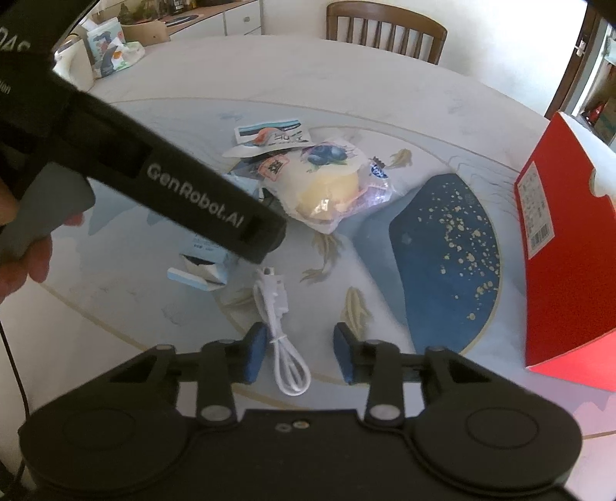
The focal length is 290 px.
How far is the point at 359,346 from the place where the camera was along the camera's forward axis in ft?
0.334

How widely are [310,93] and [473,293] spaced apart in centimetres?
29.8

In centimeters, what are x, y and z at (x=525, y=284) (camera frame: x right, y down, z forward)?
(19.1, 1.8, 19.0)

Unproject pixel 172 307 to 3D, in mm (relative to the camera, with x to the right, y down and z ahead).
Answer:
(-88, 29, 180)

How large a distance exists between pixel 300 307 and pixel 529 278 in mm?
194

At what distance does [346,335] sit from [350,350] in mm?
16

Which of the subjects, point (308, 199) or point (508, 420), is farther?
point (308, 199)

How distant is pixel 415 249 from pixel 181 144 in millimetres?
250

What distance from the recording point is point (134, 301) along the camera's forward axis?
18.1 centimetres

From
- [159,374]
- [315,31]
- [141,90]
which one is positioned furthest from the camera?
[315,31]

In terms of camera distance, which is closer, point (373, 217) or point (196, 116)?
point (373, 217)

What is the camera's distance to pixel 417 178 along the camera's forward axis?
9.60 inches

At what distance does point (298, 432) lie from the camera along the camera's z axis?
0.170ft

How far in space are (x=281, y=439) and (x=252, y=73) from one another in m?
0.445

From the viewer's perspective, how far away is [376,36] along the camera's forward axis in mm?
840

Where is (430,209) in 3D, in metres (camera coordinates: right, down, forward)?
(0.109, -0.047, 0.225)

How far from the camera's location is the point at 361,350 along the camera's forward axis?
0.327 feet

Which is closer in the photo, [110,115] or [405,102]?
[110,115]

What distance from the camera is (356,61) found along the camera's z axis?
1.273ft

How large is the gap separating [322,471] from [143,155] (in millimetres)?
82

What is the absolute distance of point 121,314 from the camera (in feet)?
0.577

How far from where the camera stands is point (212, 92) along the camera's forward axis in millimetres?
326

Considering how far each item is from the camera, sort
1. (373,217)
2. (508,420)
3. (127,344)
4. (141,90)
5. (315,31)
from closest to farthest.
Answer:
(508,420)
(127,344)
(373,217)
(141,90)
(315,31)
